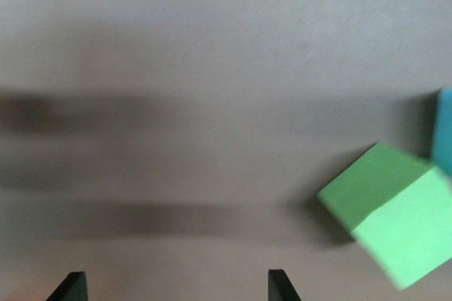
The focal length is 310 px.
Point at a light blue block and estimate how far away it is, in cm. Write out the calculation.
Location: (440, 154)
Opposite edges: (441, 90), (441, 167)
Span in pixels = 167 - 90 = 77 px
True span: about 5.6 cm
Distance = focal length * true span / span in pixels = 310 * 5.6 / 77 = 22.5 cm
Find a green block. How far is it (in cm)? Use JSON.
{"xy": [391, 198], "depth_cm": 18.4}
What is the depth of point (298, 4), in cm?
20.5
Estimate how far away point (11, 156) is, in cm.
24.3
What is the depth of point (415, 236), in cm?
18.9
